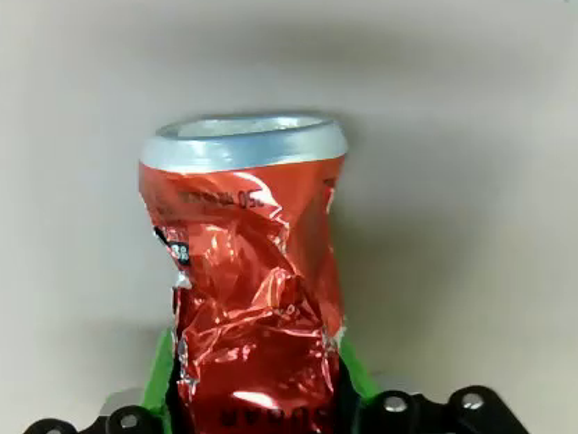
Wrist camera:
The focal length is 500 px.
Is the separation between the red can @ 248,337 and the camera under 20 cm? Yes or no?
yes

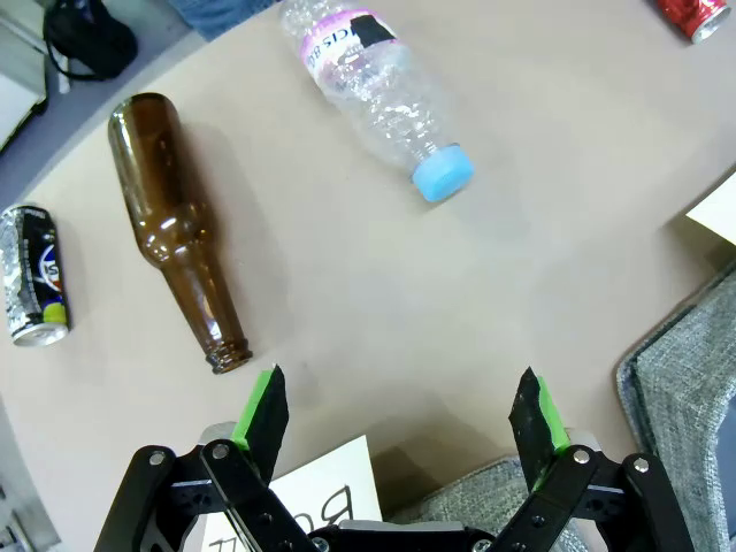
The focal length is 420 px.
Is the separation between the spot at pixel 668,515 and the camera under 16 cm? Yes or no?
yes

